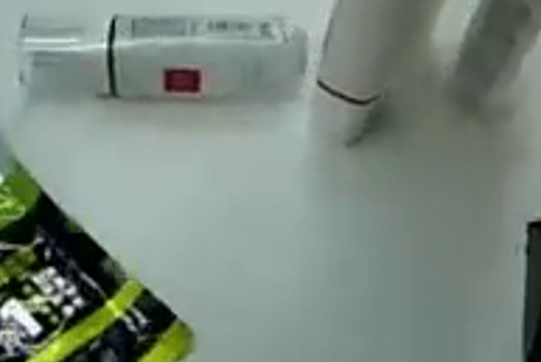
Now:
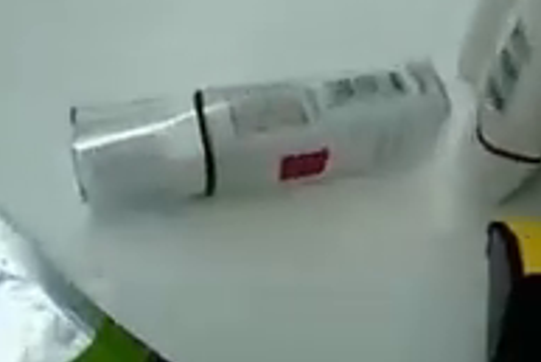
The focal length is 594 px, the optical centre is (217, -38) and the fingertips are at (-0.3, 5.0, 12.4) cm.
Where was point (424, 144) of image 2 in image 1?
[287, 83]
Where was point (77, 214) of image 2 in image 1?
[16, 95]
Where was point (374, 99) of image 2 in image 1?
[237, 37]
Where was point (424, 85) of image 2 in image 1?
[287, 37]
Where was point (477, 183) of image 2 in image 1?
[323, 118]
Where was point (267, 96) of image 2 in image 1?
[163, 24]
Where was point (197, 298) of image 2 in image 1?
[87, 165]
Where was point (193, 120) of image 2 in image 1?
[106, 36]
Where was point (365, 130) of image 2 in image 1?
[230, 60]
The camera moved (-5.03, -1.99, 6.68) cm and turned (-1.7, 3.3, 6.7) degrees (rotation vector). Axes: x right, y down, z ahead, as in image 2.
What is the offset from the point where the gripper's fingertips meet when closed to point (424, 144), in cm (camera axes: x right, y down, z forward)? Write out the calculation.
Match in image 1: (287, 83)
Lens distortion: too large to triangulate
Depth by eye ≈ 19.1 cm
Right of the camera ≈ 7.2 cm
Down from the camera ≈ 6.3 cm
Offset = (right, down, depth) − fingertips = (7.2, 6.3, 19.1) − (-0.3, 5.0, 12.4) = (7.5, 1.3, 6.7) cm
Between the fingers? no
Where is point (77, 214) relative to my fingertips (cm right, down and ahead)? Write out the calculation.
Match in image 1: (16, 95)
Lens distortion: too large to triangulate
Depth by eye ≈ 17.9 cm
Right of the camera ≈ -4.6 cm
Down from the camera ≈ 8.3 cm
Offset = (right, down, depth) − fingertips = (-4.6, 8.3, 17.9) − (-0.3, 5.0, 12.4) = (-4.3, 3.3, 5.5) cm
Between the fingers? no
